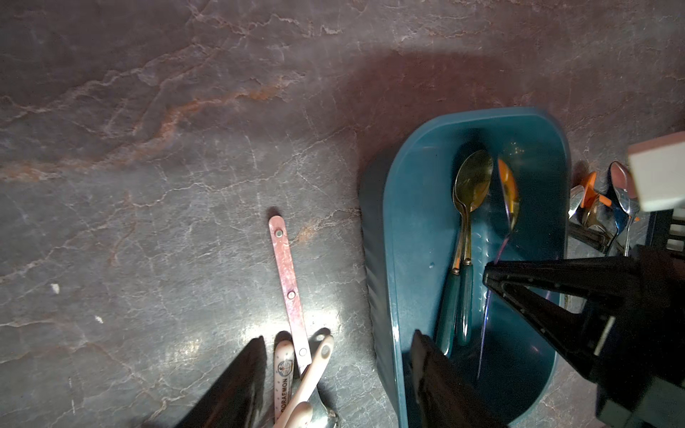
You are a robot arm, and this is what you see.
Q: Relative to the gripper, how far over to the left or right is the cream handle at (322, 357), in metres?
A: 0.014 left
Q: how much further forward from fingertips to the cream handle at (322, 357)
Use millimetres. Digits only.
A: 64
